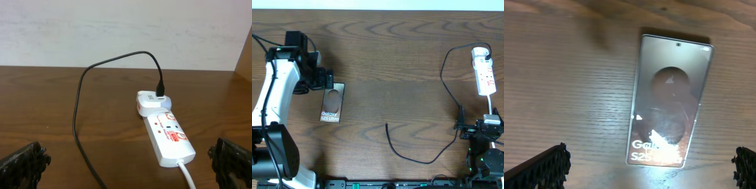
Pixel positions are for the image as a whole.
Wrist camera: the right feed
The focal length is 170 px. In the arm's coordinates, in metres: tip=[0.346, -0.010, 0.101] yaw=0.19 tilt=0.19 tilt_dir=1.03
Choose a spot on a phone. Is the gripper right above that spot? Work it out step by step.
Phone: at (669, 100)
Where the gripper would land: (642, 95)
Error right in the image ≈ 0.031 m
Error up in the image ≈ -0.006 m
Image right, in the arm's axes = (cos(yaw), sin(yaw)) = (cos(0.19), sin(0.19)) = (0.982, 0.189)
Image up, in the arm's axes = (-sin(yaw), cos(yaw)) = (-0.189, 0.982)
Move = error right * image right + error up * image up = 0.031 * (0.982, 0.189) + (-0.006) * (-0.189, 0.982) = (0.032, 0.000) m
Goal = tip + move = (0.346, -0.010) + (0.032, 0.000) = (0.378, -0.010) m
Length of the move = sqrt(0.032^2 + 0.000^2) = 0.032 m
Lined up (within 0.02 m)? 0.032 >= 0.02, so no
